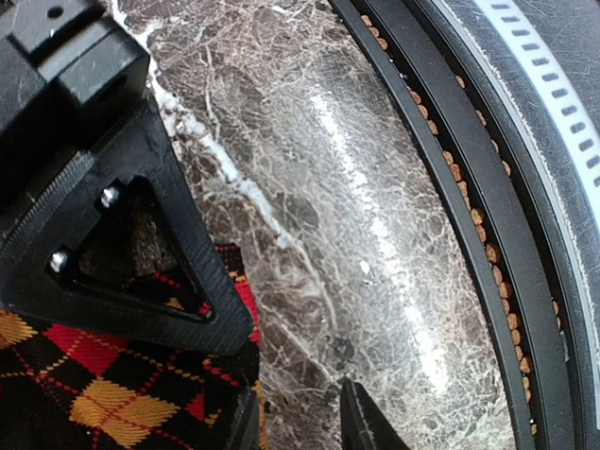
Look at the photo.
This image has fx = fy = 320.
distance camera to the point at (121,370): 10.5 centimeters
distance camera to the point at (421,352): 11.7 centimeters
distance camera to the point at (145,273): 12.0 centimeters
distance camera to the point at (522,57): 13.8 centimeters
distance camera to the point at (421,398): 11.4 centimeters
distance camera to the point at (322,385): 11.5 centimeters
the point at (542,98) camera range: 13.4 centimeters
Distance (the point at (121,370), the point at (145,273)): 4.1 centimeters
